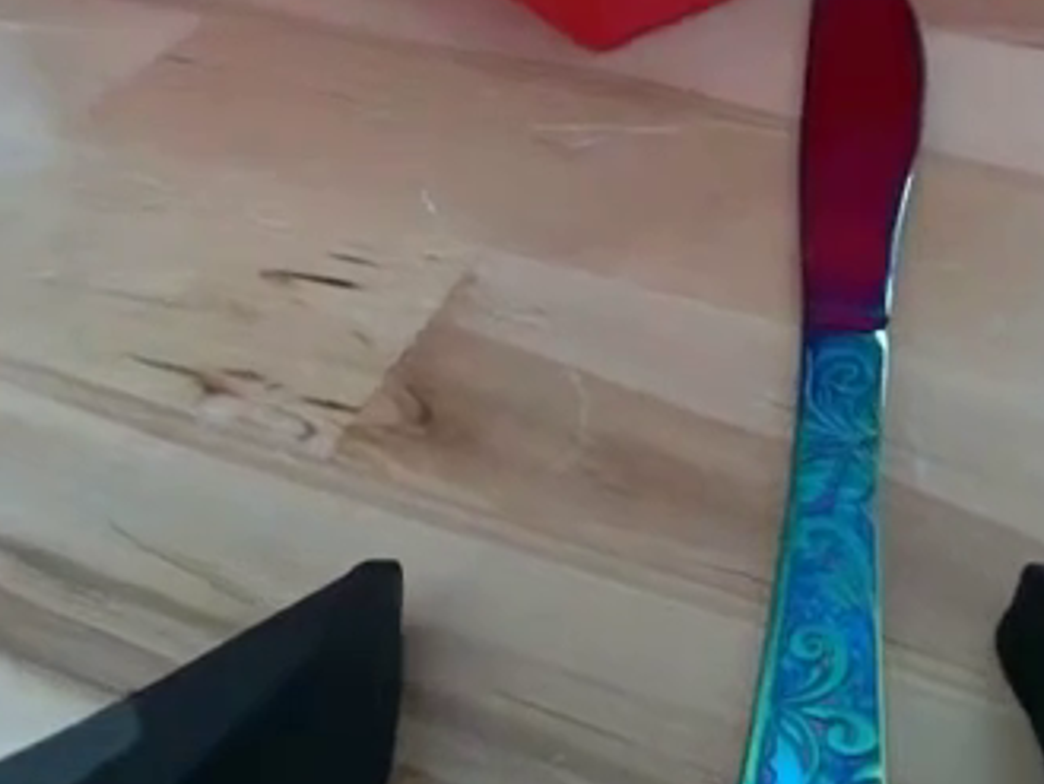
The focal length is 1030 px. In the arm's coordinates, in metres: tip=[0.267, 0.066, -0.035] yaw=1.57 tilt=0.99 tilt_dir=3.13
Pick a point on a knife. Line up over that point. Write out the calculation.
Knife: pixel (826, 604)
Going straight down, the gripper lands at: (721, 628)
Gap right in the picture ≈ 0.011 m
Gap up in the picture ≈ 0.002 m
Picture right, in the arm's axes = (cos(yaw), sin(yaw)) = (cos(1.57), sin(1.57)) = (0.001, 1.000)
Picture up, in the arm's axes = (-sin(yaw), cos(yaw)) = (-1.000, 0.001)
Move = gap right × picture right + gap up × picture up = 0.011 × (0.001, 1.000) + 0.002 × (-1.000, 0.001) = (-0.002, 0.011) m
Goal = tip + move = (0.267, 0.066) + (-0.002, 0.011) = (0.265, 0.077) m
Length of the move = √((-0.002)² + 0.011²) = 0.011 m
Lined up before moving (within 0.02 m)? 0.011 < 0.02, so yes
